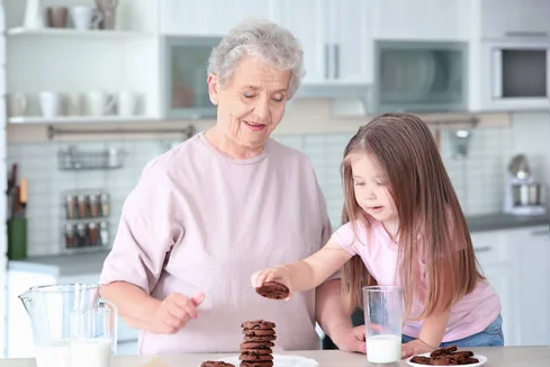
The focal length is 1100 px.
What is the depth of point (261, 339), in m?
2.008
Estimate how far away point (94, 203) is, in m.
4.773
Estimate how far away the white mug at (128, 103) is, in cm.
464.1
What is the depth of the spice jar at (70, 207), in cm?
471.5
